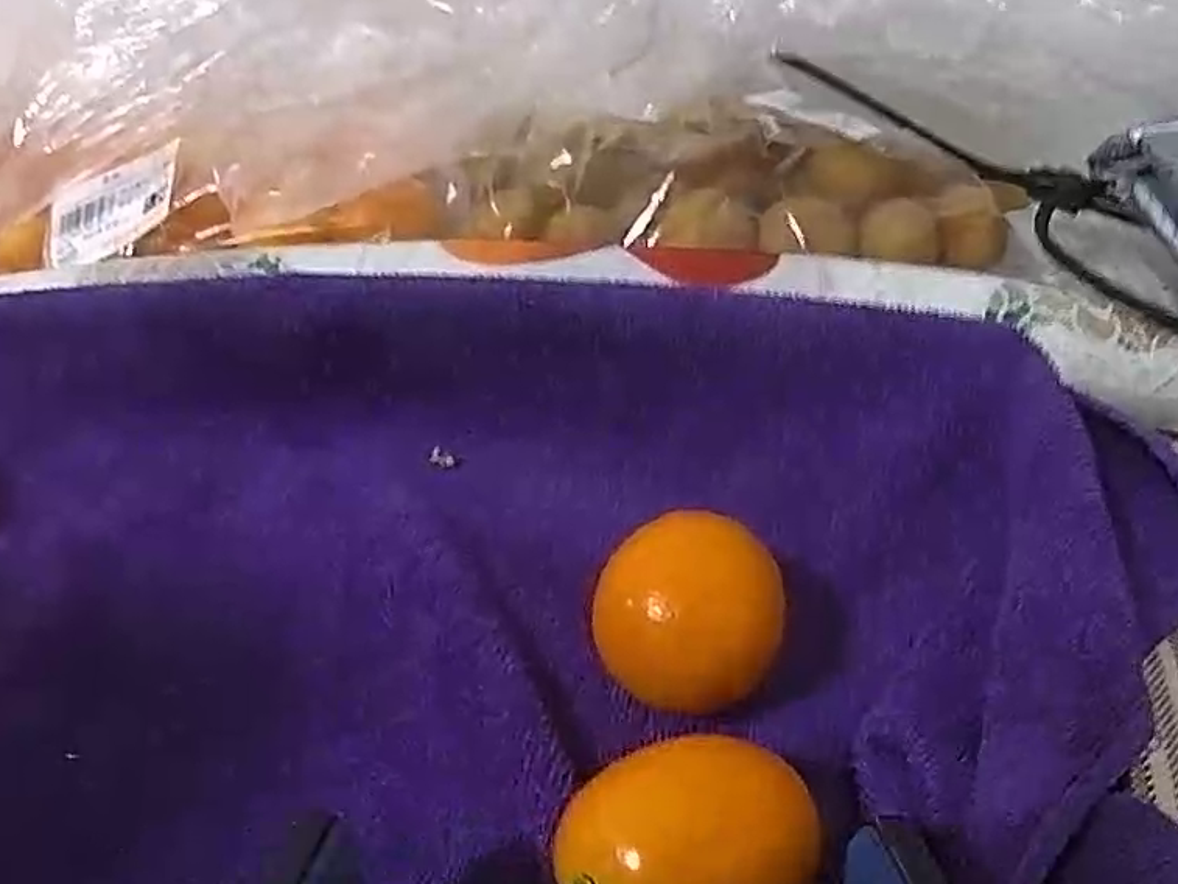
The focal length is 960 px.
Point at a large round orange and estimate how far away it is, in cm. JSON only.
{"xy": [691, 584], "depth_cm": 14.3}
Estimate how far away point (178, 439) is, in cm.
21.3
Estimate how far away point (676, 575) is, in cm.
14.4
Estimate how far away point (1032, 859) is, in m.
0.110
